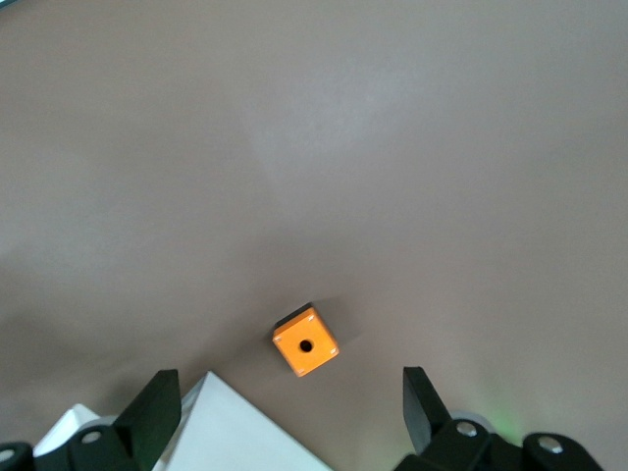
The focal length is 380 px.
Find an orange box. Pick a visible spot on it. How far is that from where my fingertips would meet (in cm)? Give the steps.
Where the fingertips would meet: pixel (291, 375), depth ~ 16.4 cm
Orange box: pixel (301, 338), depth ~ 57.8 cm
Ahead = object depth - fingertip depth = 57.8 - 16.4 = 41.4 cm
Right of the fingertips ~ -1.2 cm
Down from the fingertips ~ 9.4 cm
Total distance = sqrt(ahead**2 + right**2 + down**2) = sqrt(41.4**2 + (-1.2)**2 + 9.4**2) = 42.5 cm
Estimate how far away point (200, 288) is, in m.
0.623
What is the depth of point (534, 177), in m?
0.615
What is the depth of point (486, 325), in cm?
65.4
